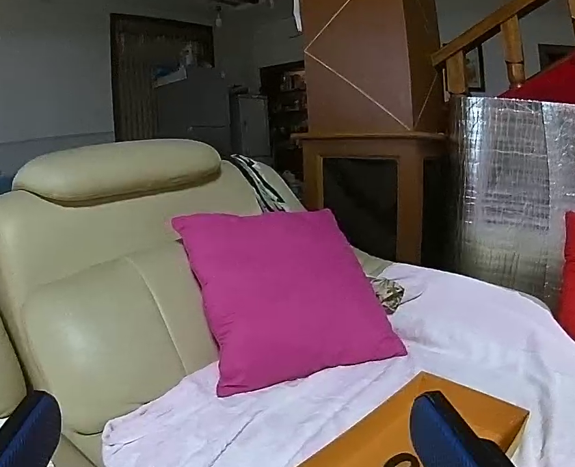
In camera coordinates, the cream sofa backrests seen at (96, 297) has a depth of 70 centimeters.
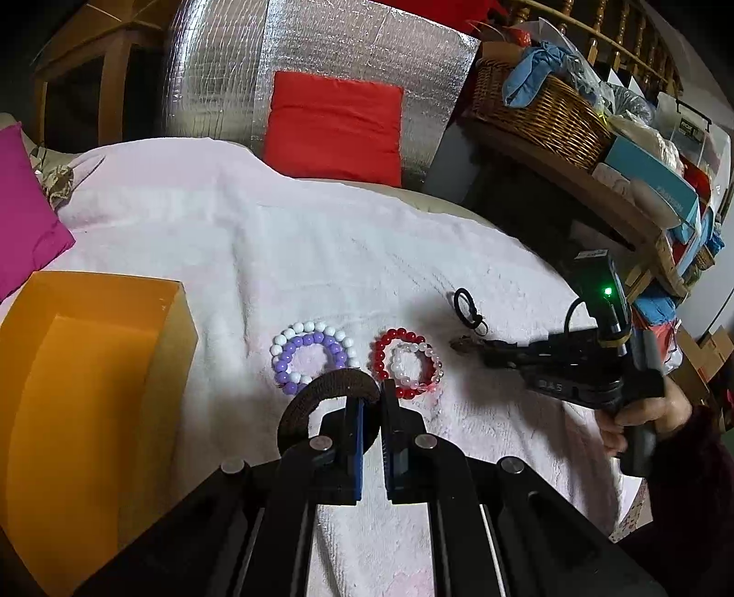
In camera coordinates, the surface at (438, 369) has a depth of 24 centimeters.
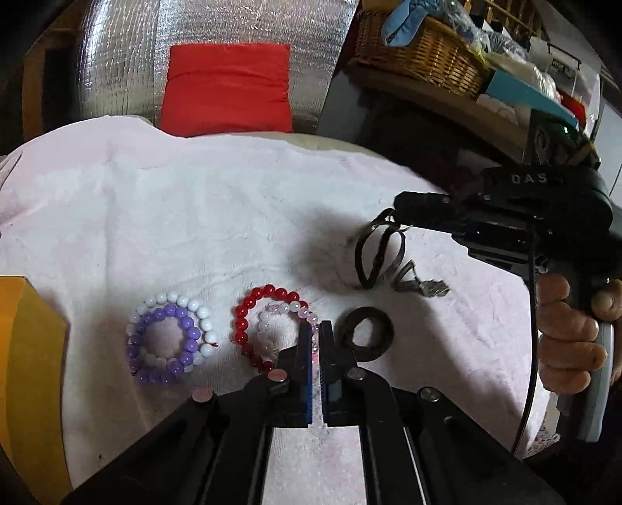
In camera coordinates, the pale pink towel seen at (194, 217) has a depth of 23 centimeters.
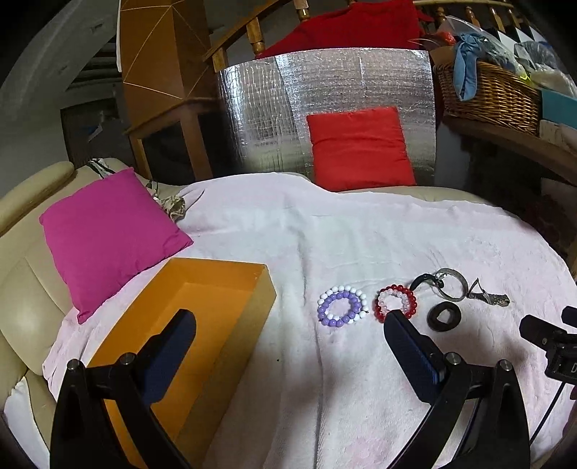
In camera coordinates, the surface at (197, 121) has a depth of 80 centimeters.
